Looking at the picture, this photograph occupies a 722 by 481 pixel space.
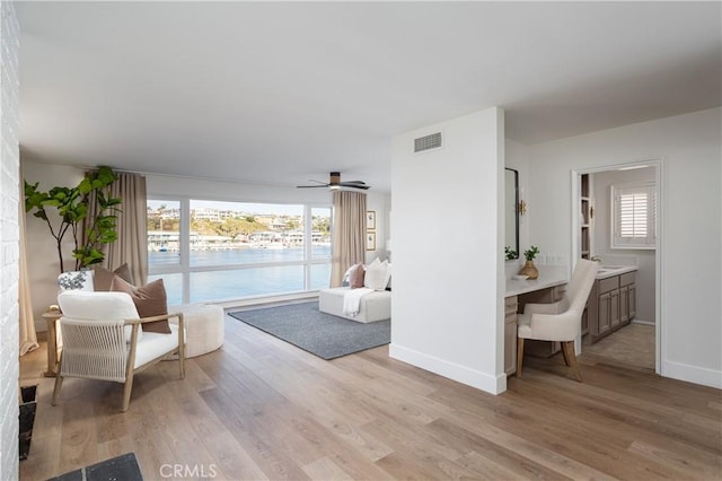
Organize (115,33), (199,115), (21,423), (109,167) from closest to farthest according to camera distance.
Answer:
(115,33)
(21,423)
(199,115)
(109,167)

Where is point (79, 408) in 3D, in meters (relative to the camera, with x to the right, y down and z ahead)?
(-2.14, 1.27, 2.82)

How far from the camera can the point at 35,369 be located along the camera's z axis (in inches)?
145

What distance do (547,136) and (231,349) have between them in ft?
13.6

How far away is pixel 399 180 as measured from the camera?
3.81m

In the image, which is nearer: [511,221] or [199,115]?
[199,115]

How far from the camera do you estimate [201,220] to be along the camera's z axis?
6621 mm

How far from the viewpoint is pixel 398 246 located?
385cm

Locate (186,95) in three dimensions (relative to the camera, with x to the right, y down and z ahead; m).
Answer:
(-1.27, -1.05, 2.70)

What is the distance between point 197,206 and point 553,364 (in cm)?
588

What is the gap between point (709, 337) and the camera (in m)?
3.11

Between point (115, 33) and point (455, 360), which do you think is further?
point (455, 360)

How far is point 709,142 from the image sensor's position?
3086 millimetres

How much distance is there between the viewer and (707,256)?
3.10 meters

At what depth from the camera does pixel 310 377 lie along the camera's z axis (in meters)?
3.39

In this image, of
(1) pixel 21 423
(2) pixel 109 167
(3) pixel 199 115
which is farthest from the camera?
(2) pixel 109 167

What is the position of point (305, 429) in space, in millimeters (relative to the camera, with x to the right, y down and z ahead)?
(-375, 1270, 2492)

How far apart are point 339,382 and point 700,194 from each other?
347cm

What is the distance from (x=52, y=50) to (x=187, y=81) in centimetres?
69

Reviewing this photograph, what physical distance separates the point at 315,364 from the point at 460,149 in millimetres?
2490

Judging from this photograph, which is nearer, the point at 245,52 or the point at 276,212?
the point at 245,52

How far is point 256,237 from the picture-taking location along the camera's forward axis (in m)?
7.29

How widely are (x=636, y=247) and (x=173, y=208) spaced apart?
7312 millimetres
